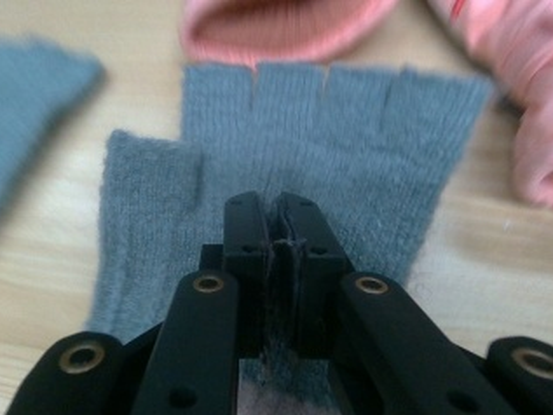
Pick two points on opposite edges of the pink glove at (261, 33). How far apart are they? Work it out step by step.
Actual span ≈ 7.9 cm
Edge pixels: (182, 33), (367, 33)
Span in pixels = 367 - 182 = 185 px
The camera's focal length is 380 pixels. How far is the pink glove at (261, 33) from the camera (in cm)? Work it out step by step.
Distance from the camera = focal length · actual span / span in pixels = 380 · 7.9 / 185 = 16.2 cm
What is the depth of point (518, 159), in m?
0.128
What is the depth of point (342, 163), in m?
0.102
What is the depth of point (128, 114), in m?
0.175
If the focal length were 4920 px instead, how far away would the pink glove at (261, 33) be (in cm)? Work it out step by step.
Distance from the camera = focal length · actual span / span in pixels = 4920 · 7.9 / 185 = 210.1 cm
